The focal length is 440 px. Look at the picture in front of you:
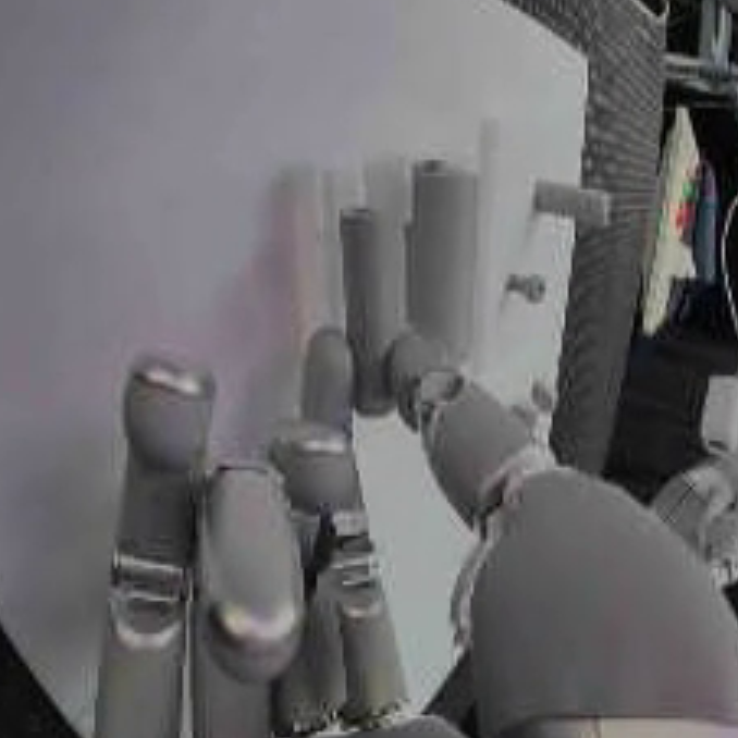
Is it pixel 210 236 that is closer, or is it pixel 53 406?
pixel 53 406

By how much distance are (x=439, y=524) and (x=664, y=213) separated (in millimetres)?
1280

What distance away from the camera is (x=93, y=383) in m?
0.10

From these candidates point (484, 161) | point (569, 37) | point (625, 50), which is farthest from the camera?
point (625, 50)

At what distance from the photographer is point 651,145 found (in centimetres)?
49.9

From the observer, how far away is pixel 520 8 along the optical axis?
20.7cm

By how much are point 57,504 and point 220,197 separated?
0.08 metres

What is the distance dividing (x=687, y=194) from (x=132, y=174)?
1.65m

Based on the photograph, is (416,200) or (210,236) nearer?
(210,236)

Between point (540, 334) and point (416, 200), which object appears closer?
point (416, 200)

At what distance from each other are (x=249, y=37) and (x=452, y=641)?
1.110ft

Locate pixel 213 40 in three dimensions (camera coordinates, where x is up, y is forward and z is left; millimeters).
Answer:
(71, 104, 42)

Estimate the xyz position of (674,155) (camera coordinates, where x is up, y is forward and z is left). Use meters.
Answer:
(0.546, 1.056, -0.873)

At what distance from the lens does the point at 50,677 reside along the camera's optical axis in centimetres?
9.5

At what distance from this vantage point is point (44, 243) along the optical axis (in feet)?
0.28

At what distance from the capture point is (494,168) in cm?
21.1

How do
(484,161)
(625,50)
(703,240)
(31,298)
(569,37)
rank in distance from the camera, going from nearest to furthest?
(31,298)
(484,161)
(569,37)
(625,50)
(703,240)

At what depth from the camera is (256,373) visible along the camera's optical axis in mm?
137

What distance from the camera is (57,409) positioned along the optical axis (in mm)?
93

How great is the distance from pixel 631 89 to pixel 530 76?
27.2 centimetres

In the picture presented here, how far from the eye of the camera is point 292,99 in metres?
0.12

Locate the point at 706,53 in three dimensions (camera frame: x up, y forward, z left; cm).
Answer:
(65.9, 78.3, -78.4)

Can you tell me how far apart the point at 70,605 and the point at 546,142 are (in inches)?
11.79
